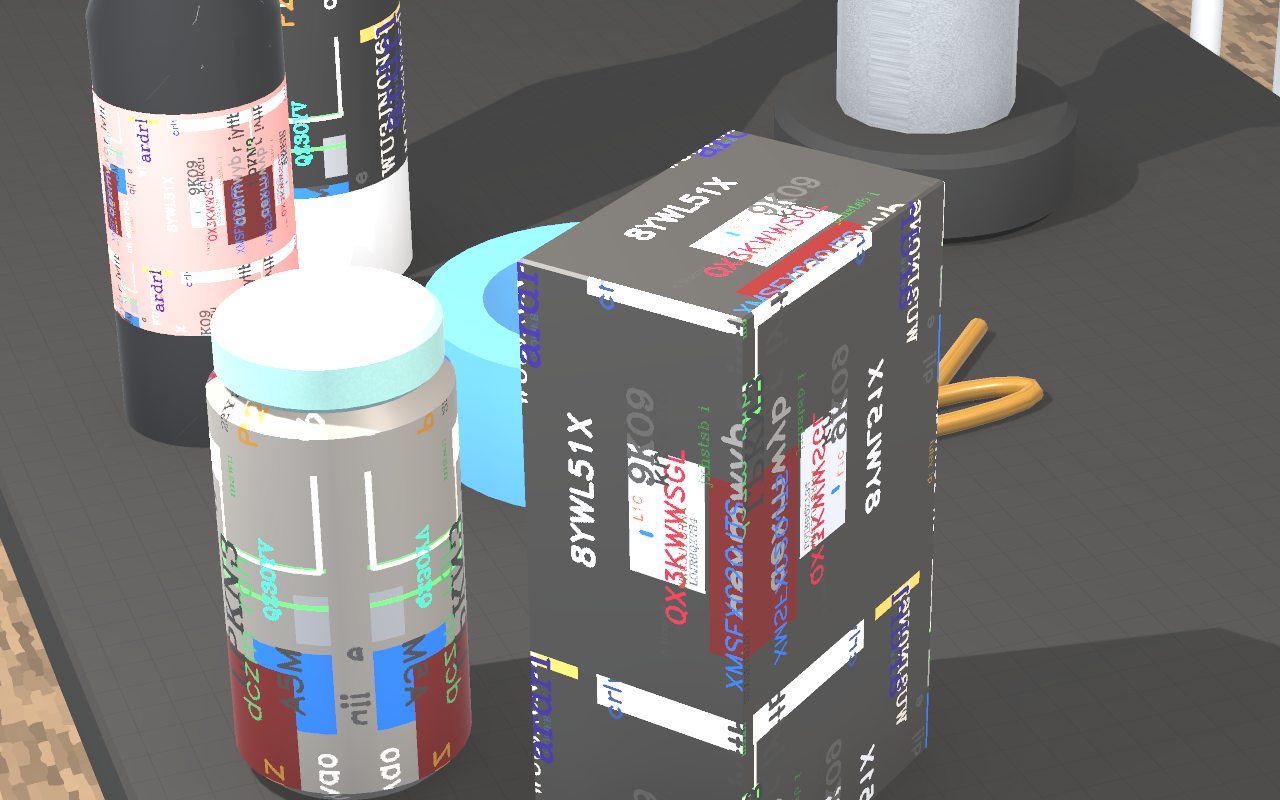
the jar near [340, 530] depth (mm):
806
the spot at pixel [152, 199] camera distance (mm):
990
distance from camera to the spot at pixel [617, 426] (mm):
756
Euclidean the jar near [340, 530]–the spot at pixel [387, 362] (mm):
46
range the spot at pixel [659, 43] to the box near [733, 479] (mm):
625
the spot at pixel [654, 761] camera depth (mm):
793
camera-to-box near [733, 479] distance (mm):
742
